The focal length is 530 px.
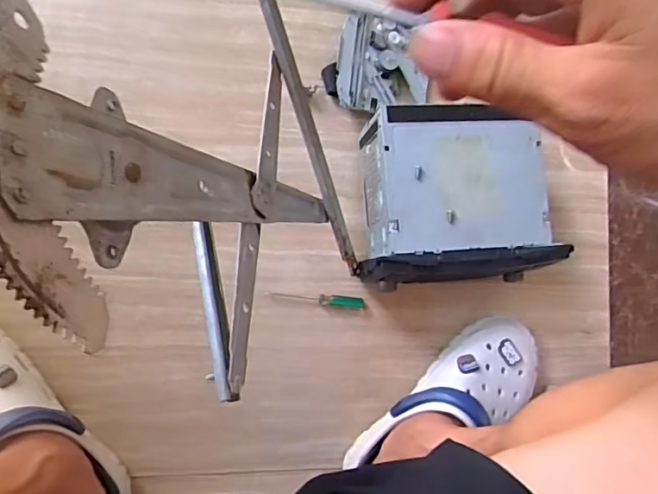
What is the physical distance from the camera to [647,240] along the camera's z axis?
66.0cm

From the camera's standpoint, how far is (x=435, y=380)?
1.963 feet

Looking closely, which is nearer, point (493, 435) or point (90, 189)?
point (90, 189)

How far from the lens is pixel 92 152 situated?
279 millimetres

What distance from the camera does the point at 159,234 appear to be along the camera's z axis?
597mm

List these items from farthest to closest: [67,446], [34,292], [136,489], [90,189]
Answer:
[136,489], [67,446], [90,189], [34,292]

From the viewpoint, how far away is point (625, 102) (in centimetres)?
15.7

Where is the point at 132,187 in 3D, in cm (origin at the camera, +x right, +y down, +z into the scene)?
(-11.5, -3.5, 30.9)

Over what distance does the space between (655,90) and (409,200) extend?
0.378 meters

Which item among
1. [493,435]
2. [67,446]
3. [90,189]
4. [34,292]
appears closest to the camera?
[34,292]

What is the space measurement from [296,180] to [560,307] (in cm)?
36.1

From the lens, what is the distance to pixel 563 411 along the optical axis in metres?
0.363

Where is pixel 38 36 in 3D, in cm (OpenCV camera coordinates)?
(-14.0, -10.1, 25.4)

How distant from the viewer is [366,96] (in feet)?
2.024

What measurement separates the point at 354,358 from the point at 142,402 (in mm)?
246

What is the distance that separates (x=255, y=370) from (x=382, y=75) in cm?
37.8

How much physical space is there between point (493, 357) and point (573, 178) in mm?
240

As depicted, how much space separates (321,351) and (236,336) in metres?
0.237

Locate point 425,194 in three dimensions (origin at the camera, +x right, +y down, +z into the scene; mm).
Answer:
(97, -52, 535)

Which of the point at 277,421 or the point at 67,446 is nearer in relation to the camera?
the point at 67,446

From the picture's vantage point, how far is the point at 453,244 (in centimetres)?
53.8

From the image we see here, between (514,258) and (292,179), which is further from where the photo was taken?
(292,179)

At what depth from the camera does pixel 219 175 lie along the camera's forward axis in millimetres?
400
